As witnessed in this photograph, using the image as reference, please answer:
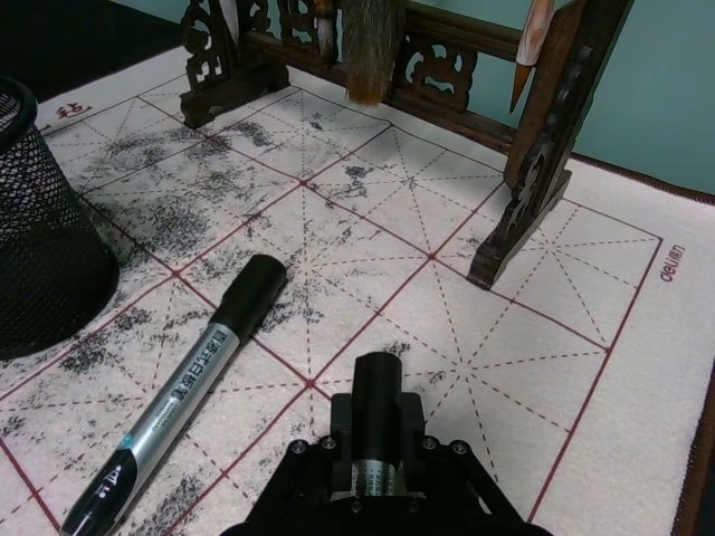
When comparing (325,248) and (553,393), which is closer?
(553,393)

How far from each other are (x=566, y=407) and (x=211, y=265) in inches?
7.37

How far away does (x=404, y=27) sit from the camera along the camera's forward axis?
222 millimetres

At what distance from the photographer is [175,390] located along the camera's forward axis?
175 millimetres

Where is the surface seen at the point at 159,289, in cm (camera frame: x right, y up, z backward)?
(-10.2, -1.1, -22.9)

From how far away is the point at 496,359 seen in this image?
0.664ft

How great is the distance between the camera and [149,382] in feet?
0.637

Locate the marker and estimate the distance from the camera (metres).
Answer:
(379,391), 0.159 metres

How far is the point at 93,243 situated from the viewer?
0.215 m

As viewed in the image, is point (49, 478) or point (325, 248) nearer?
point (49, 478)

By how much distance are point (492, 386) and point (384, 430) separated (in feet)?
0.213

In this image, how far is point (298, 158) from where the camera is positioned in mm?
308

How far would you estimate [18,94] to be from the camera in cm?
18.1

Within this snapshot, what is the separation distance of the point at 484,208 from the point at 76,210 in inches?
8.73

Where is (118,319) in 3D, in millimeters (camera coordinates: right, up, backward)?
(-116, -25, -216)

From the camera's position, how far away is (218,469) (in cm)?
17.0

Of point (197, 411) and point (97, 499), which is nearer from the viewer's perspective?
point (97, 499)

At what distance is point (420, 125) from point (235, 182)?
5.85 inches
